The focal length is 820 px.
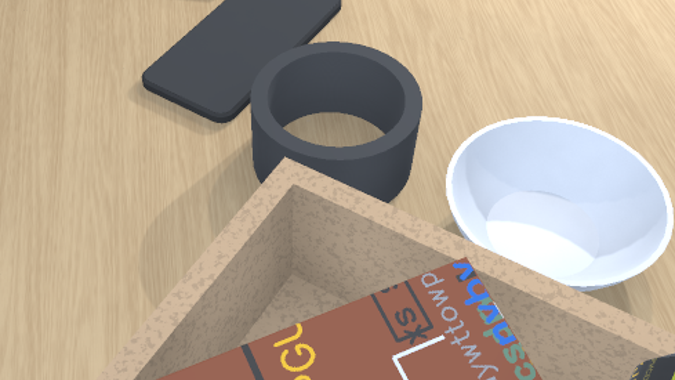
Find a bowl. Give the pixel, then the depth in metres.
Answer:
(561,201), 0.472 metres

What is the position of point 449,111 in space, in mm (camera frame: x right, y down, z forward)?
(69, -49, 521)

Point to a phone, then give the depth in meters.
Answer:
(239,43), 0.542 meters

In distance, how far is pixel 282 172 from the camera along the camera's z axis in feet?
1.25

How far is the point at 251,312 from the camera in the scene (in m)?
0.40

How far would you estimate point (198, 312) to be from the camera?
337mm

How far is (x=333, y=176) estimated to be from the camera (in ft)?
1.42

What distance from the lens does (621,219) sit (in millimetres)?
454

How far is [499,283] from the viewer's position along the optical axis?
348 mm

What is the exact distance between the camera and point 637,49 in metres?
0.57

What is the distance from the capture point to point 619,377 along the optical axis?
0.35m
